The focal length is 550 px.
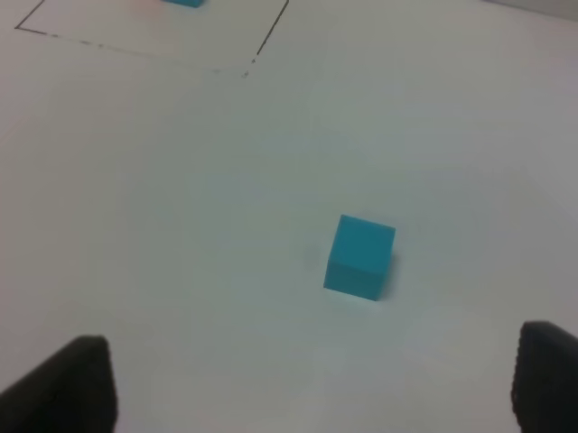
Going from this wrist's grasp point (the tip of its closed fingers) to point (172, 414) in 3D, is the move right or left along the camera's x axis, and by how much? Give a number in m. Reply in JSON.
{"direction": "left", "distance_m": 0.076}

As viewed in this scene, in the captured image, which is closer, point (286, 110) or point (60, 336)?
point (60, 336)

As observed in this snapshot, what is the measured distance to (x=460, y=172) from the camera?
48.0 cm

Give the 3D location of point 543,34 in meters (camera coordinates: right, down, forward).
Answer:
(0.280, -0.203, 0.616)

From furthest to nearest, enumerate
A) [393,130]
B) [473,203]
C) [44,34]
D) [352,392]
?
[44,34] → [393,130] → [473,203] → [352,392]

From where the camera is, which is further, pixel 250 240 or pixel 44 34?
pixel 44 34

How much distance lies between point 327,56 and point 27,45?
304mm

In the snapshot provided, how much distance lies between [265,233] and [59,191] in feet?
0.558

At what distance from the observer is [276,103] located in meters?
0.526

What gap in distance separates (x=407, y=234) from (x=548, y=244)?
0.362 ft

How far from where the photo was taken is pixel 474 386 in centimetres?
36.3

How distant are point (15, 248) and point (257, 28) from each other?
1.114 ft

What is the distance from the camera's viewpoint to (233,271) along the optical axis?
40.7cm

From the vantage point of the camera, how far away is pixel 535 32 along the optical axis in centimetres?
61.6

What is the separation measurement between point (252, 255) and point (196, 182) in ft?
0.286

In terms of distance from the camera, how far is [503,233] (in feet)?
1.448

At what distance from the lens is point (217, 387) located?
35.4 centimetres

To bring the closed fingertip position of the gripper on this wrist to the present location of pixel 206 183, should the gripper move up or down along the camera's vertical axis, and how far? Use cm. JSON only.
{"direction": "up", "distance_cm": 5.8}

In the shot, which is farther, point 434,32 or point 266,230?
point 434,32

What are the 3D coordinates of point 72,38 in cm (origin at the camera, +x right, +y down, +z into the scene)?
(-22.4, -18.4, 57.1)

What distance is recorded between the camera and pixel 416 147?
19.56 inches

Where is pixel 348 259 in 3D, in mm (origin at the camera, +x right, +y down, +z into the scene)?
(39, 29, 375)

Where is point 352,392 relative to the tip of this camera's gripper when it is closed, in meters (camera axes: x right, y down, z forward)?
(0.037, 0.083, 0.236)

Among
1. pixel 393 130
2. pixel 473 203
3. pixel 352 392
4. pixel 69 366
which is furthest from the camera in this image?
pixel 393 130

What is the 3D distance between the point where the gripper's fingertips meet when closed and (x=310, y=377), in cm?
25.2

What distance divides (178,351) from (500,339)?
0.724 feet

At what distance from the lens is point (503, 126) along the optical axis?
1.703 feet
